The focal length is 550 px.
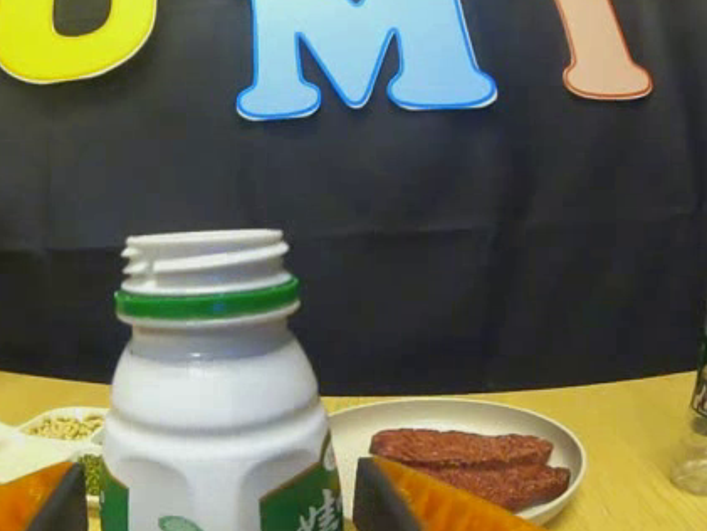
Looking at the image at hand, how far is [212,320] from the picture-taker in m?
0.103

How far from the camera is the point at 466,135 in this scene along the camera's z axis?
619 millimetres

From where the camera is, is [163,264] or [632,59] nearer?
[163,264]

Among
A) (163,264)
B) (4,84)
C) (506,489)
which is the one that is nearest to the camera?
(163,264)

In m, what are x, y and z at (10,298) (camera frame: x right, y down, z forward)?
(-0.432, 0.051, 0.603)

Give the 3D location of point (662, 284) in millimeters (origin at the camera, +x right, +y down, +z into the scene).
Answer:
(415, 30, 648)

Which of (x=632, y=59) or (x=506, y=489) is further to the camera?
(x=632, y=59)

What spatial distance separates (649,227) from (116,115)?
68.5cm

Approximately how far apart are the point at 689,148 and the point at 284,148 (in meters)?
0.546

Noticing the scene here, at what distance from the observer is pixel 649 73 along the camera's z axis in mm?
624

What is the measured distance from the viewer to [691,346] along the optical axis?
66.3cm

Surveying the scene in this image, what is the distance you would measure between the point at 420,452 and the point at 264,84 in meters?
0.497

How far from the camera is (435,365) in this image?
643 millimetres

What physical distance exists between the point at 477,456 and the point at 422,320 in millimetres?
369

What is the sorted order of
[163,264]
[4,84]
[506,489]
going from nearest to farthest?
[163,264] < [506,489] < [4,84]

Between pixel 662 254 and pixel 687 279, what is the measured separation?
63mm

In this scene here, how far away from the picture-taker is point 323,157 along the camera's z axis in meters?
0.612

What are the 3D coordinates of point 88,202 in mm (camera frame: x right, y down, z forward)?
(-314, -88, 600)

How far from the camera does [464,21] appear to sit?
604 mm

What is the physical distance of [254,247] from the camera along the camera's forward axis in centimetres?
10.9

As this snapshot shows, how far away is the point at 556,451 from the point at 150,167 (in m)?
0.538

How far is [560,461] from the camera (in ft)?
0.904

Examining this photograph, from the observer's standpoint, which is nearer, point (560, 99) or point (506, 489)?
point (506, 489)
